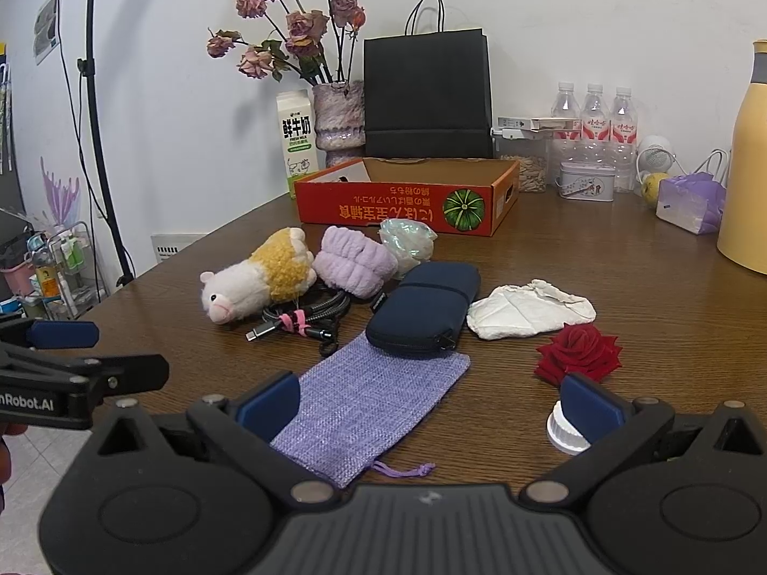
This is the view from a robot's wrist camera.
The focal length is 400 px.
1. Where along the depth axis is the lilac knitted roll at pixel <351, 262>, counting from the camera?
Estimated at 377mm.
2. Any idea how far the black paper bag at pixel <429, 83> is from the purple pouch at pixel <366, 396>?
approx 640mm
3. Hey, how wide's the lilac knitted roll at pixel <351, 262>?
Maybe 55mm.
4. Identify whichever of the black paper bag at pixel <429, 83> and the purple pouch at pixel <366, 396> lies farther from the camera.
The farther one is the black paper bag.
